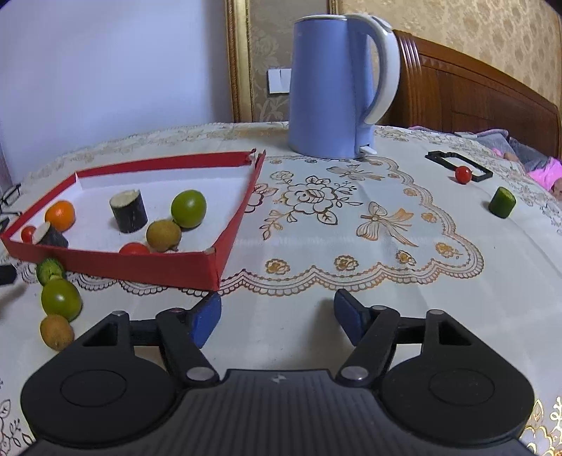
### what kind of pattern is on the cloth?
It has brown floral motifs with scalloped, lace-like borders on a pale background.

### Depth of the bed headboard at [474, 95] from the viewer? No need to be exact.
84 cm

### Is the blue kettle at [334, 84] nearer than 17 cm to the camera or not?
no

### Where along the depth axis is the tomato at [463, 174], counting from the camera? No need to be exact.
31 cm

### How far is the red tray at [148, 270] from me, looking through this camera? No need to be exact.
17 cm

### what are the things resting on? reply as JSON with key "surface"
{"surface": "bed with a printed sheet"}

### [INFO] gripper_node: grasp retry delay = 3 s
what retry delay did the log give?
3 s

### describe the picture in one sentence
Black gripper fingers reach over a patterned cloth holding a red-rimmed tray of small round items, a blue jug-like kettle and a few loose objects, with a wooden headboard behind.

